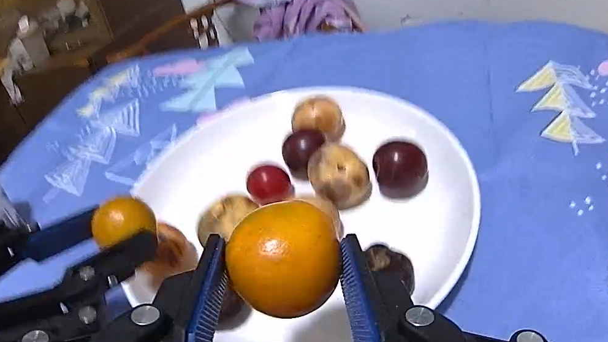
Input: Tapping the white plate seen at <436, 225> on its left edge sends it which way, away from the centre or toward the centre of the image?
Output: away from the centre
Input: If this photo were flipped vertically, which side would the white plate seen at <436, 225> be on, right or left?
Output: right
